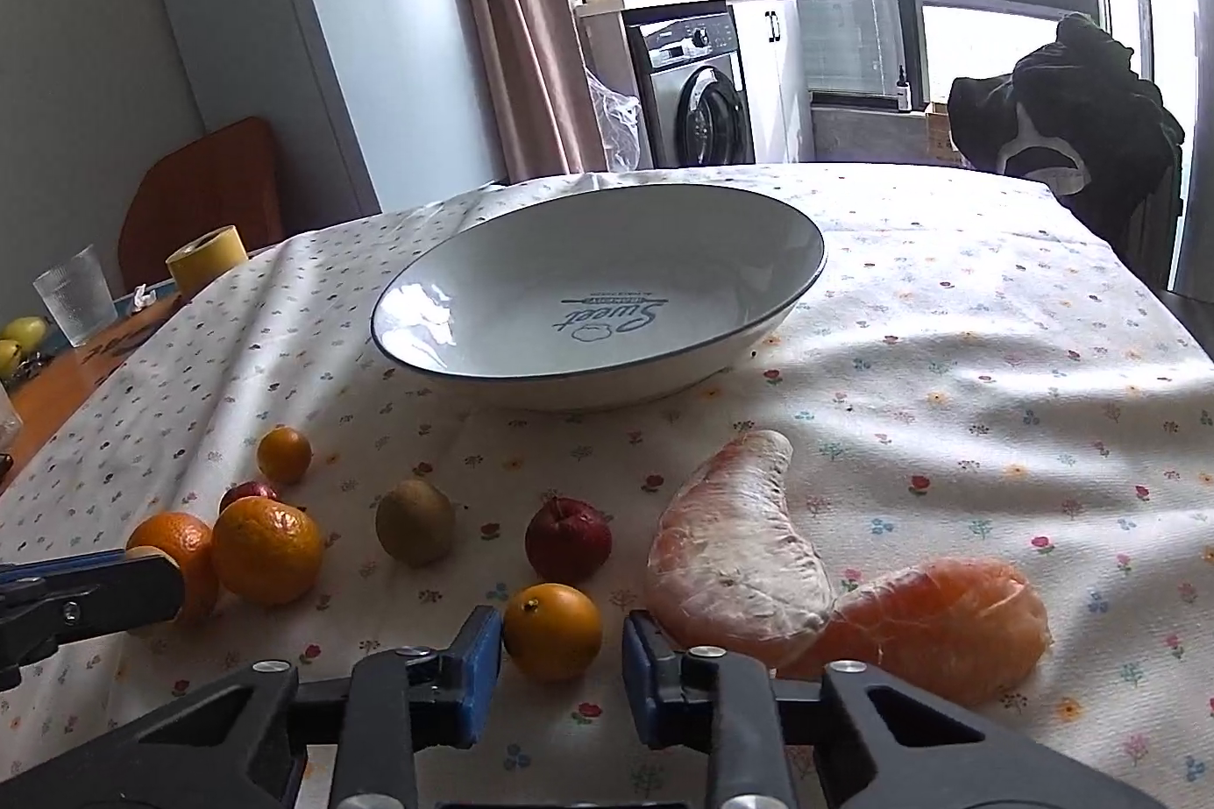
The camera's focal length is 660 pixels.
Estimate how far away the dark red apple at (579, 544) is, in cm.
19.7
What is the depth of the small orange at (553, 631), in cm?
17.3
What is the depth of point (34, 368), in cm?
61.0
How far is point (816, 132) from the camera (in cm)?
244.3
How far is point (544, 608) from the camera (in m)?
0.162
